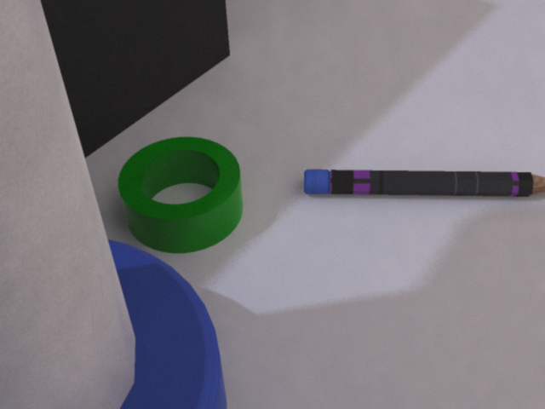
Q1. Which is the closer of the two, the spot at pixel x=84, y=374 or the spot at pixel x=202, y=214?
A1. spot at pixel x=84, y=374

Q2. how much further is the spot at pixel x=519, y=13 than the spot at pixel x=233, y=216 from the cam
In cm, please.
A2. 11.6

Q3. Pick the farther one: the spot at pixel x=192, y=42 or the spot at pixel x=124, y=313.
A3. spot at pixel x=192, y=42

